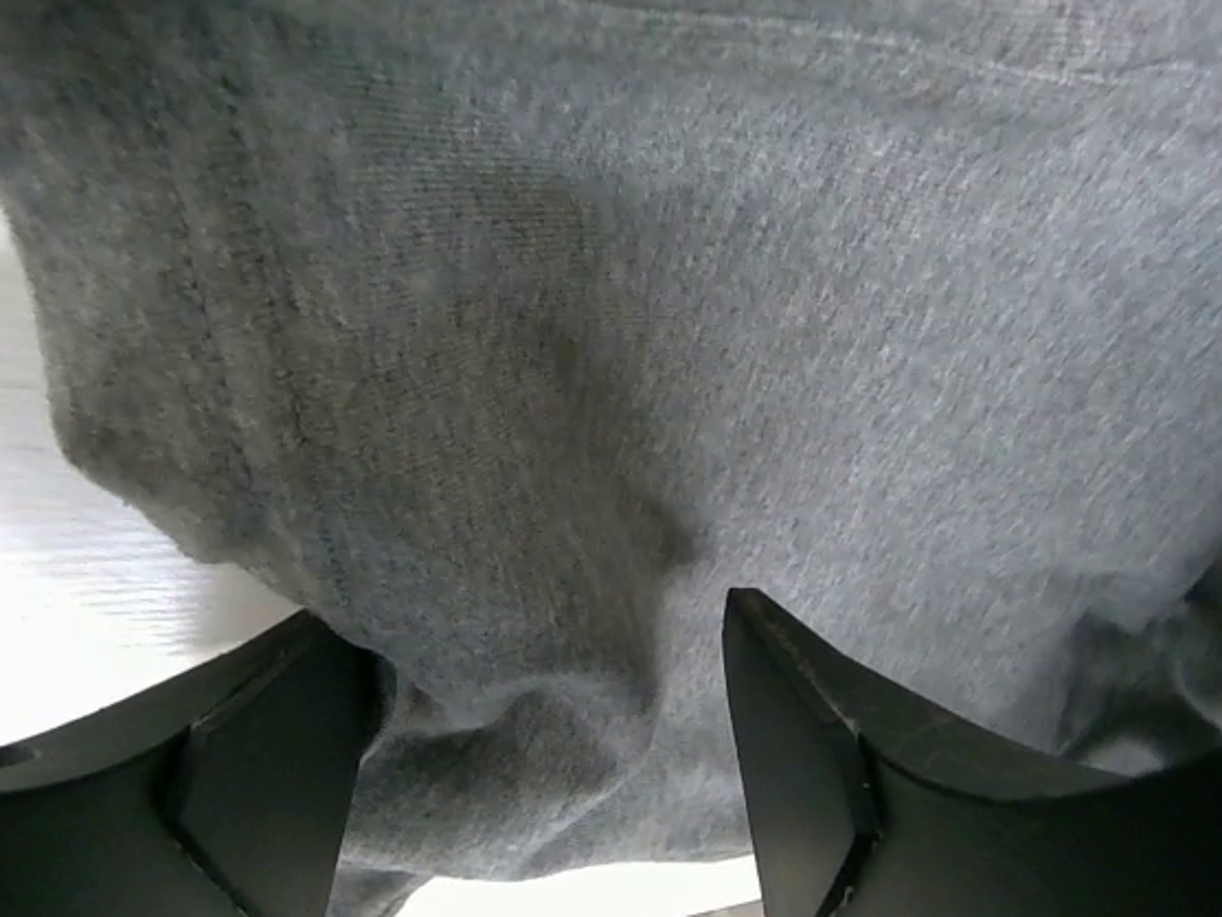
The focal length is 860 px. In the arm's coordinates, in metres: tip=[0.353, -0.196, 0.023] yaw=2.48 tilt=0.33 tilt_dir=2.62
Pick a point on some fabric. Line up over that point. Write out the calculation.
Fabric: at (516, 314)
Where the gripper would land: (549, 605)
Gap right in the picture ≈ -0.001 m
Gap up in the picture ≈ 0.056 m
Picture right, in the arm's axes = (cos(yaw), sin(yaw)) = (cos(2.48), sin(2.48)) = (-0.789, 0.614)
Picture up, in the arm's axes = (-sin(yaw), cos(yaw)) = (-0.614, -0.789)
Move = gap right * picture right + gap up * picture up = -0.001 * (-0.789, 0.614) + 0.056 * (-0.614, -0.789) = (-0.034, -0.045) m
New position = tip + move = (0.353, -0.196) + (-0.034, -0.045) = (0.319, -0.241) m
Distance to move = sqrt((-0.034)^2 + (-0.045)^2) = 0.056 m
Lined up before the move (within 0.02 m)? 0.056 >= 0.02, so no
